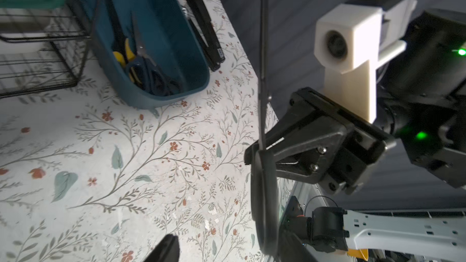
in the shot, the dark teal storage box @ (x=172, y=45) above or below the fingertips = Above.
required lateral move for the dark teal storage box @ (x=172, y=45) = Left.
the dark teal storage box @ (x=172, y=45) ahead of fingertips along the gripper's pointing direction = 336 mm.
